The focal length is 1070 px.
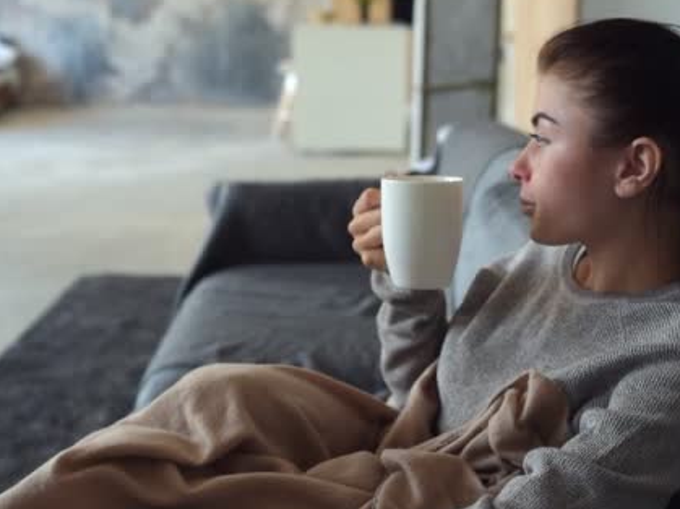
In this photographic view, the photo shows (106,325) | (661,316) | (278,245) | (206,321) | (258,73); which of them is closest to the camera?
(661,316)

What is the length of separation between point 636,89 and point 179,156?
5.77 m

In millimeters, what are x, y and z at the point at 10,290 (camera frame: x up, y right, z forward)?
(-125, -1129, 3648)

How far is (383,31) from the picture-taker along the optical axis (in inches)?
261

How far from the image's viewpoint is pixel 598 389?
42.0 inches

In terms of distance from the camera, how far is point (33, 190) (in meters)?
5.49

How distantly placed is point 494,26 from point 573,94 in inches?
111

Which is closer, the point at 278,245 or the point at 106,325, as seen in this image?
the point at 278,245

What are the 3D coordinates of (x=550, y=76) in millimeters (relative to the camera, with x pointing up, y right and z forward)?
(186, 221, 1118)

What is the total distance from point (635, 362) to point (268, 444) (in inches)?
16.2

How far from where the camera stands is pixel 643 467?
964mm

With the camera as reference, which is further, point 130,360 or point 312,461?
point 130,360

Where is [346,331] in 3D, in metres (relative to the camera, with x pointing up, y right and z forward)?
(-0.15, 0.01, 2.12)

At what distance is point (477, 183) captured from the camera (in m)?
2.28

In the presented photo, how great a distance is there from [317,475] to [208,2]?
882cm

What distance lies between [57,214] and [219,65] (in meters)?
4.98

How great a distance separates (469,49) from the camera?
3803 mm

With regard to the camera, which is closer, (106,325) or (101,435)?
(101,435)

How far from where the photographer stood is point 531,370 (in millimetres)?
1121

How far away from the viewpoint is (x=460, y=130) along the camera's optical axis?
2.69 metres

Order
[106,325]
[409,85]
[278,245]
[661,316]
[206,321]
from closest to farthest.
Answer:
[661,316]
[206,321]
[278,245]
[106,325]
[409,85]

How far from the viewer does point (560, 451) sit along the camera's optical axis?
3.26 ft

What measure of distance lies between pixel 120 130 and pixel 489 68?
468 centimetres
